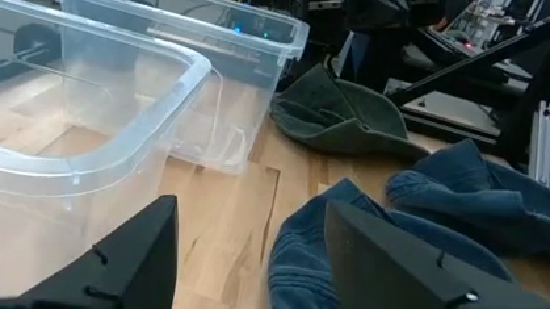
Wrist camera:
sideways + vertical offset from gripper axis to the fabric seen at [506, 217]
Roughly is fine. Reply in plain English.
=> 26 centimetres right and 15 centimetres down, roughly.
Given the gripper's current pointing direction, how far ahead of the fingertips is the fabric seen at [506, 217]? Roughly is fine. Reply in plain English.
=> 25 centimetres more.
